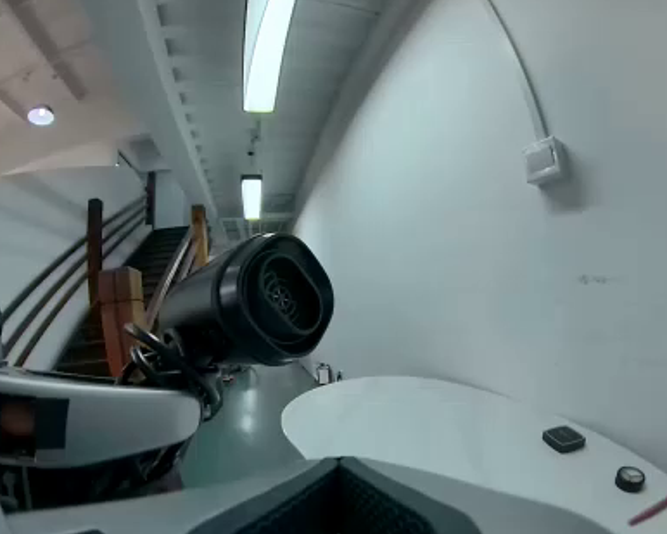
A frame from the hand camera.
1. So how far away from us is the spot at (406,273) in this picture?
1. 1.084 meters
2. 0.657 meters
1
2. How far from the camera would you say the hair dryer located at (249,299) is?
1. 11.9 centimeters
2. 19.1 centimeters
1
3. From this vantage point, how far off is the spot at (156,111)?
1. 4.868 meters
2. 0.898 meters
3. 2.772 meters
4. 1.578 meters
4
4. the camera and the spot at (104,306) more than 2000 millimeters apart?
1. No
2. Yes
1
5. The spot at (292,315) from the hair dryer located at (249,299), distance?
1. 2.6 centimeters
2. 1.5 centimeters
1
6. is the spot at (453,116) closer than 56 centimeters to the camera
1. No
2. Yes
1
